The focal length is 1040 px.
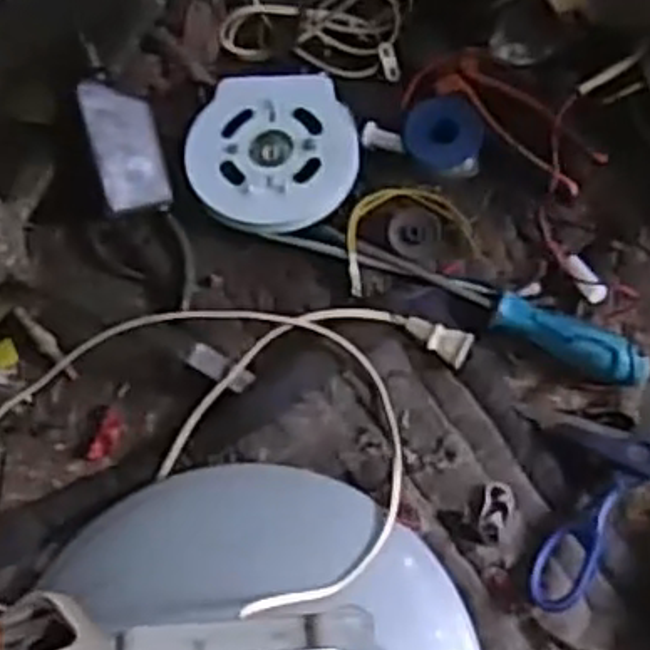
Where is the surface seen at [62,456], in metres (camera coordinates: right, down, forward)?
(-0.177, 0.090, 0.711)

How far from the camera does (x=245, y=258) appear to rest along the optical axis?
733 millimetres

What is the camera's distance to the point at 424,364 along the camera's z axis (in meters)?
0.703

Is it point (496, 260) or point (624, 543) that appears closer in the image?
point (624, 543)

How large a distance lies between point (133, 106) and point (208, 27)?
3.85 inches

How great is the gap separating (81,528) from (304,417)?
0.533ft

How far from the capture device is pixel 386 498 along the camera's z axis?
2.205ft

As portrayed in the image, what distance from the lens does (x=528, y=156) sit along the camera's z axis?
0.730 meters

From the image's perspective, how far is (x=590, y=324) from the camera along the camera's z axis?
0.701 m

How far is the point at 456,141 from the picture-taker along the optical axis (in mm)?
740

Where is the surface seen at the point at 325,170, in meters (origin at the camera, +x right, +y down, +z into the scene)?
(0.001, -0.108, 0.731)

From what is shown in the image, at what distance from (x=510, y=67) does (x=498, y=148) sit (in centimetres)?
6.0

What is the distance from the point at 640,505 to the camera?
677 mm

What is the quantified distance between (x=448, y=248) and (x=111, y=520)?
297 mm

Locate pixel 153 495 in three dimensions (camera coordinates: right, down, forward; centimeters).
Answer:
(-11.3, 11.2, 68.8)

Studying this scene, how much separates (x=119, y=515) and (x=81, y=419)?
0.077 m

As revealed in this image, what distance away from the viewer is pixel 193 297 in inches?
28.81

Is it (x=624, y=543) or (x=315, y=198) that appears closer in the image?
(x=624, y=543)

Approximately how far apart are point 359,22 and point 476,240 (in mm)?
186

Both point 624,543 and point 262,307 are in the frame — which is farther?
point 262,307

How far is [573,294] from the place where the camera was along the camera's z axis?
2.357 feet
